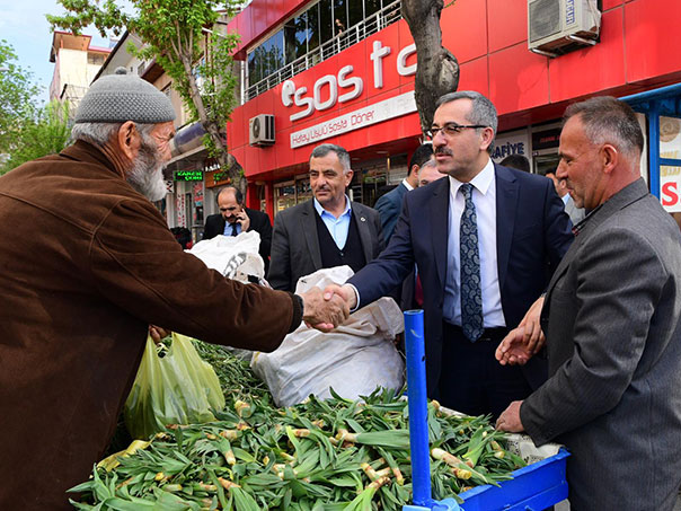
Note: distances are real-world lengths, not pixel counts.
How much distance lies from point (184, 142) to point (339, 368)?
25.0 m

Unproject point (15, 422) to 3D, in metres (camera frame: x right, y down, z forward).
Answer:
(-0.93, 0.48, 1.60)

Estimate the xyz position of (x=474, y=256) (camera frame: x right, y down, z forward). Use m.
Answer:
(0.66, 0.01, 2.73)

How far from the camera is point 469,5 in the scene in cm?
1060

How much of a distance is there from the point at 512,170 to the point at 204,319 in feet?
6.09

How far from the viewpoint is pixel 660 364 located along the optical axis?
169cm

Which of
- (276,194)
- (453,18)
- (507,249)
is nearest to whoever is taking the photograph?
(507,249)

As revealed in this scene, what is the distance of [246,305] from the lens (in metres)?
1.88

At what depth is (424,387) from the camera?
3.94ft

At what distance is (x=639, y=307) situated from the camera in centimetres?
158

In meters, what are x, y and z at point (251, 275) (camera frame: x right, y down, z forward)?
(-0.53, 0.12, 3.38)

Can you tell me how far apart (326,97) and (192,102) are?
13.5 feet

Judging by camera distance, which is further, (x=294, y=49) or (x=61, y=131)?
(x=61, y=131)

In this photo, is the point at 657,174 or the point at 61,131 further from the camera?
the point at 61,131

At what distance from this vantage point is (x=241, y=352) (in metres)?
2.94

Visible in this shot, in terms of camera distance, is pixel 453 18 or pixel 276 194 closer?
pixel 453 18

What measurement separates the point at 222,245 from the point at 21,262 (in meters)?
2.02

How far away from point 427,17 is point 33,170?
5.80 metres

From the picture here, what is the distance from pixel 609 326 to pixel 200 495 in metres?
1.22

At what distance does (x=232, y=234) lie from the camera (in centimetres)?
710

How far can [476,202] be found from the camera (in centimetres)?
285

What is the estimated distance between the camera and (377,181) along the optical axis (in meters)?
15.3

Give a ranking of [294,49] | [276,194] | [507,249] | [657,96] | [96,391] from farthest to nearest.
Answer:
[276,194] → [294,49] → [657,96] → [507,249] → [96,391]
